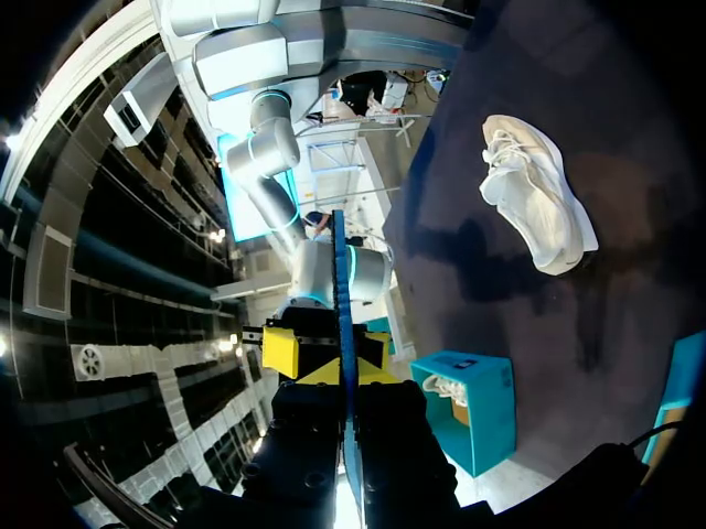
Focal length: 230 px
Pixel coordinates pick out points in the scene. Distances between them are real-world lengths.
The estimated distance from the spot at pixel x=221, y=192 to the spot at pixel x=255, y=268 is 2633 mm.
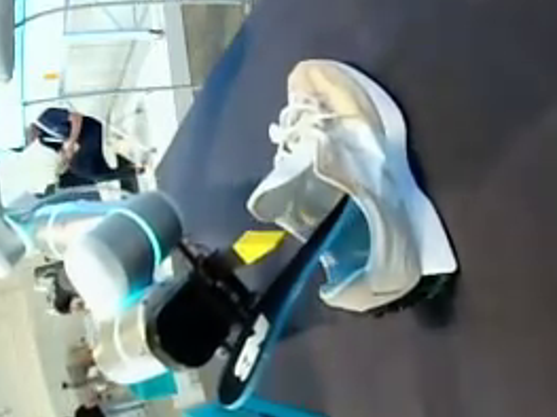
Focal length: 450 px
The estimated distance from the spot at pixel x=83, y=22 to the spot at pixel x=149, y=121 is 1065 mm.
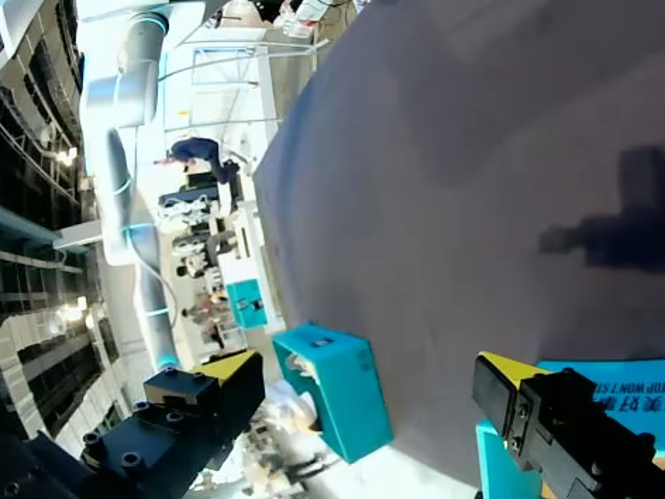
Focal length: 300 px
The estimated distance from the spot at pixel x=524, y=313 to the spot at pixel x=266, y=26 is 3249 mm.
